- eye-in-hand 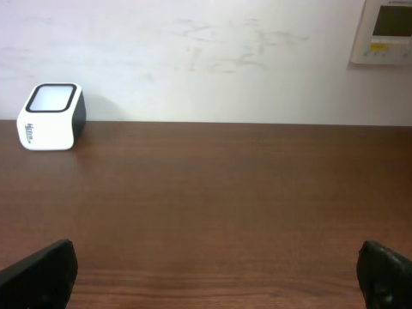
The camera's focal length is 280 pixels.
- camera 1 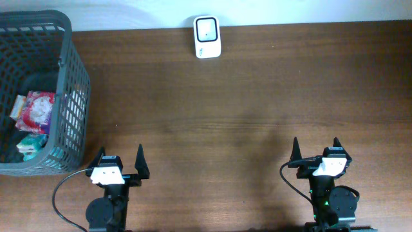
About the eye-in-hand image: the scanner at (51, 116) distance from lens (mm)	479
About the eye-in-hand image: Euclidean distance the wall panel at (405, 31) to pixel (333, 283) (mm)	534
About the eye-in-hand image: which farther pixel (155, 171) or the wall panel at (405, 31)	wall panel at (405, 31)
